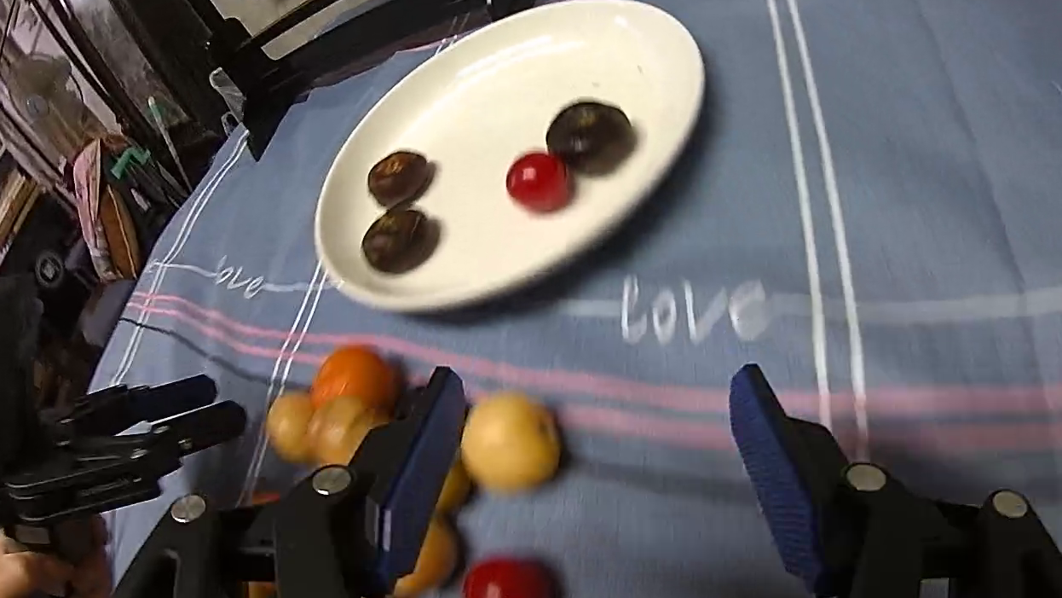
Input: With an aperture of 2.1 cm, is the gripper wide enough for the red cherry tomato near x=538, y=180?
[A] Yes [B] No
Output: B
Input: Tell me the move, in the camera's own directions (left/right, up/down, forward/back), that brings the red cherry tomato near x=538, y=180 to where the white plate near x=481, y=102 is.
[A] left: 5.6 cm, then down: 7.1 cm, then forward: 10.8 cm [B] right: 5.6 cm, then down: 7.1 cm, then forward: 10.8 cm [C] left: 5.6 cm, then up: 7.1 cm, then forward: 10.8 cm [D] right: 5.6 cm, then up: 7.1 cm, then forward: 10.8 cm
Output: C
